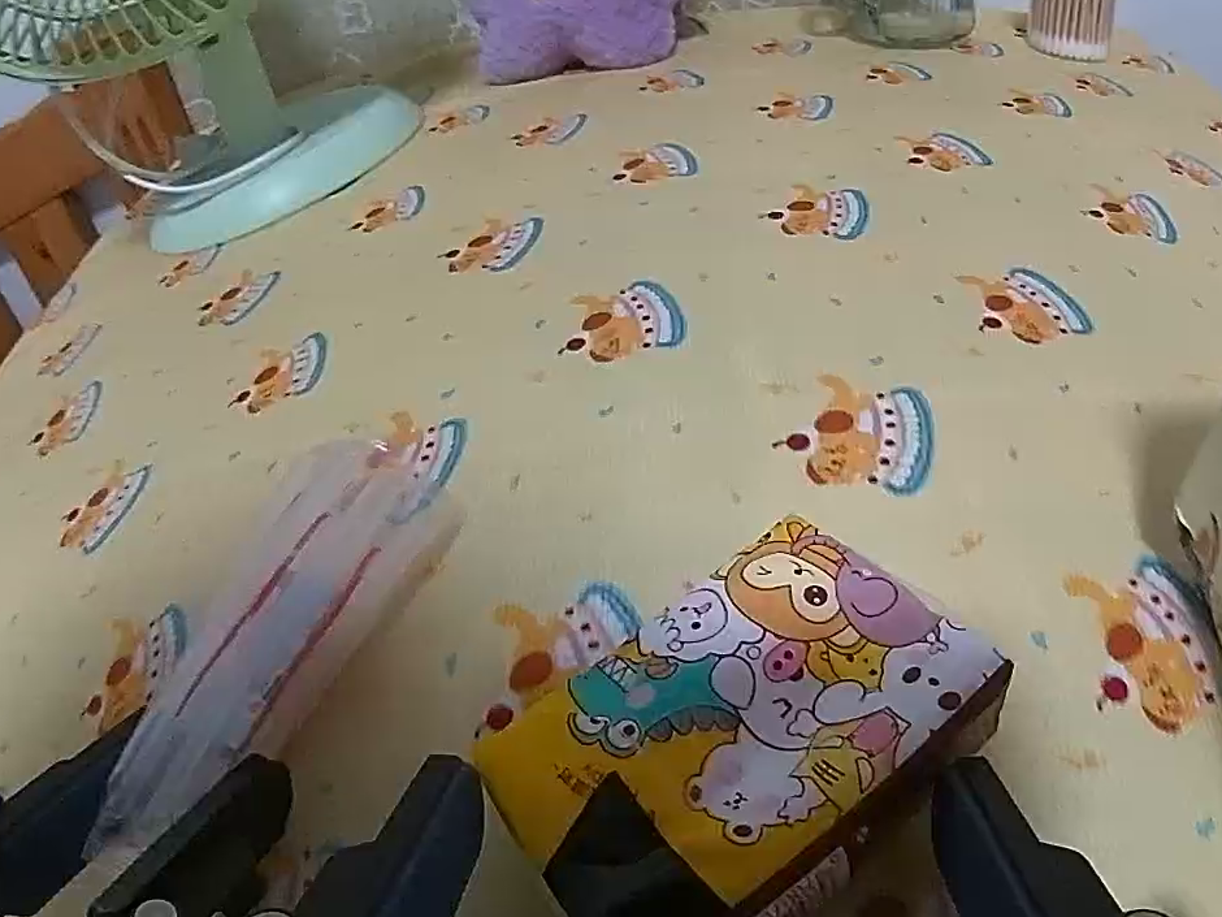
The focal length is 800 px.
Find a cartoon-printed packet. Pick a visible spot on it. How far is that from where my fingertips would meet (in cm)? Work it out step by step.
Where the fingertips would meet: pixel (711, 786), depth ~ 12.9 cm
Cartoon-printed packet: pixel (700, 787), depth ~ 11.0 cm
Ahead = object depth - fingertip depth = 11.0 - 12.9 = -1.9 cm
Right of the fingertips ~ -0.2 cm
Down from the fingertips ~ -0.5 cm
Distance = sqrt(ahead**2 + right**2 + down**2) = sqrt((-1.9)**2 + (-0.2)**2 + (-0.5)**2) = 2.0 cm
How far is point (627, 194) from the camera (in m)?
0.283
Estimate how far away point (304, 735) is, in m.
0.152
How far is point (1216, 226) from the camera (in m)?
0.243
